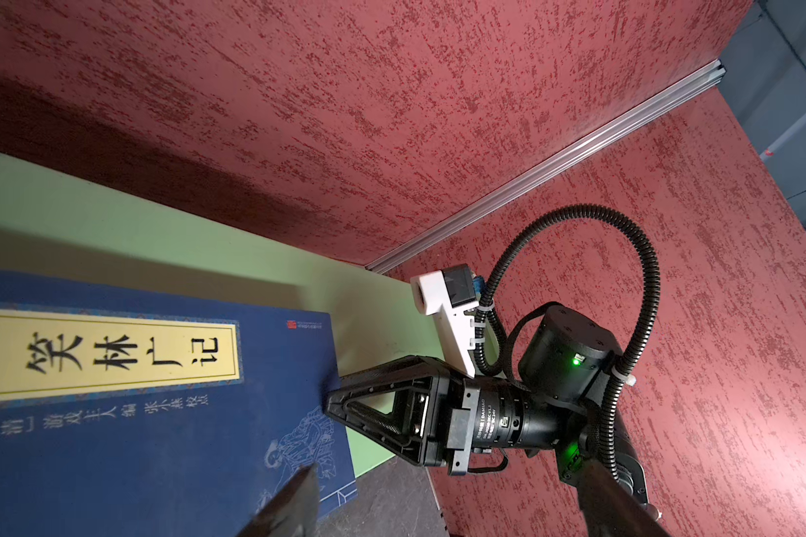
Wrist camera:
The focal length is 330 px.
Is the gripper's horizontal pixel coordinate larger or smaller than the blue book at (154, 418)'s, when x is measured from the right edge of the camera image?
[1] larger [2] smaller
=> [2] smaller
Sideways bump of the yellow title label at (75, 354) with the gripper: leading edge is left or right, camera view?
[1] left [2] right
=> [1] left
